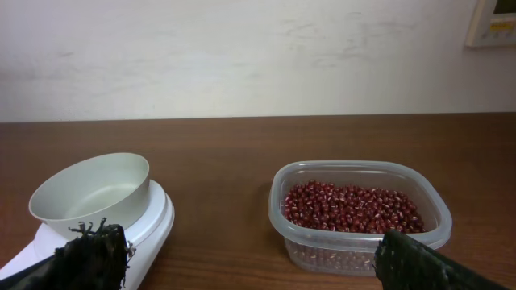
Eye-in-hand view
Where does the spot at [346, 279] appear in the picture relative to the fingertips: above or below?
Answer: below
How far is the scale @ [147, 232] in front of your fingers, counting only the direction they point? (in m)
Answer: 0.149 metres
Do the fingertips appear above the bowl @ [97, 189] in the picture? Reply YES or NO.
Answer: NO
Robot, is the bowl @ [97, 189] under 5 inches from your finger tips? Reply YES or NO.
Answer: NO
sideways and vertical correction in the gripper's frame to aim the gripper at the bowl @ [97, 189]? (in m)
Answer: left: 0.206 metres, down: 0.123 metres
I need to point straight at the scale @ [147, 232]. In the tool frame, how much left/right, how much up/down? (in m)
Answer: left: 0.120 metres, down: 0.137 metres
